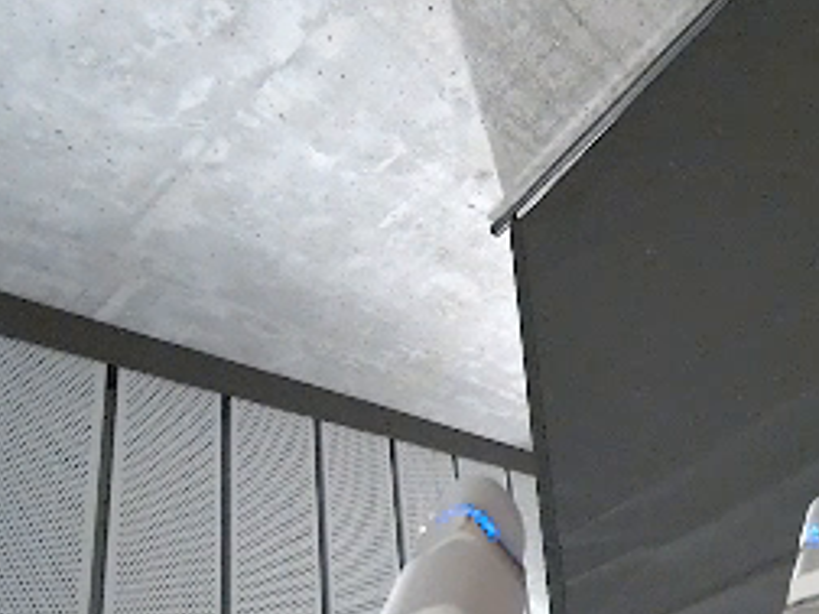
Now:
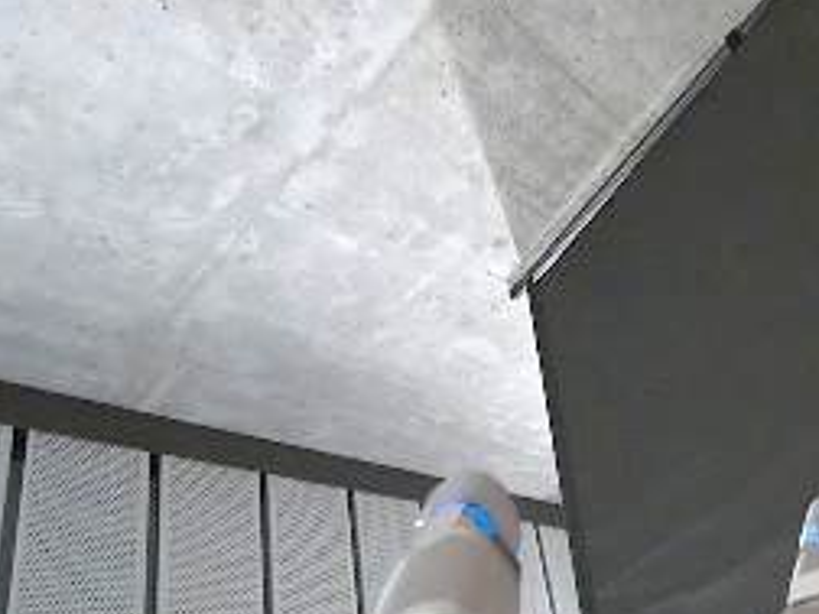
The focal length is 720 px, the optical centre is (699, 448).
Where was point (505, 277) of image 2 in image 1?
[487, 212]
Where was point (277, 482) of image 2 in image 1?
[242, 406]
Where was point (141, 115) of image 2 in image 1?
[102, 0]
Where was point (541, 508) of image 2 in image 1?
[512, 453]
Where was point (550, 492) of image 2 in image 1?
[522, 438]
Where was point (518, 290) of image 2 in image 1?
[500, 227]
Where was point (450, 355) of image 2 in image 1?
[426, 289]
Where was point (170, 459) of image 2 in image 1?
[128, 373]
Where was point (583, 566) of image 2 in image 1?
[550, 514]
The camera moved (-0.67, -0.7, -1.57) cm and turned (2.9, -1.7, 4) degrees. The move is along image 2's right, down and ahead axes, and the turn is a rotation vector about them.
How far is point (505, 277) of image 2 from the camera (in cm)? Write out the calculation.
In image 1: (487, 212)
Lens distortion: small, but non-square pixels can throw off triangulation
Depth ≈ 140.7 cm
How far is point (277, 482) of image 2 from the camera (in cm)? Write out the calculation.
In image 1: (242, 406)
Lens distortion: small
Corrected for the turn = (242, 406) rotated by (-2.9, 1.7, -4) degrees = (271, 474)
Shift in y = 474 − 482 = -8 px, too small to triangulate
Depth ≈ 157.8 cm
